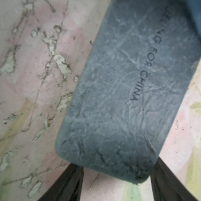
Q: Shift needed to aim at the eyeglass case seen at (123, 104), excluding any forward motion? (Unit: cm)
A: 0.4 centimeters to the right and 5.5 centimeters up, then it's aligned.
